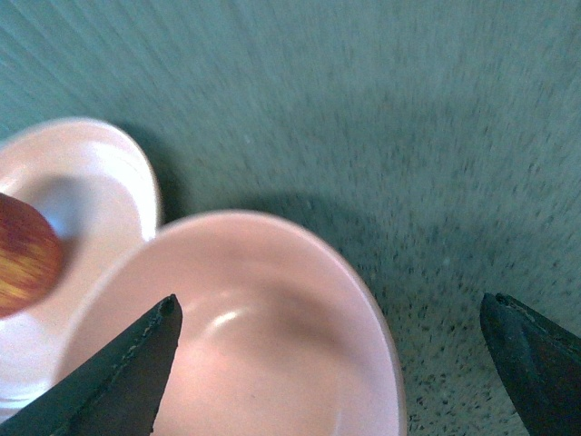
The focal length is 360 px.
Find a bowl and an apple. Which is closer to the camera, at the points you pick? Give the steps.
Bowl: pixel (300, 300), depth ≈ 17.3 cm
Apple: pixel (23, 259), depth ≈ 19.9 cm
Comparison: 17.3 < 19.9
Answer: bowl
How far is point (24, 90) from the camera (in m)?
0.34
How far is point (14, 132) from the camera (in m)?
0.32
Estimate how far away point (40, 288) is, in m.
0.21
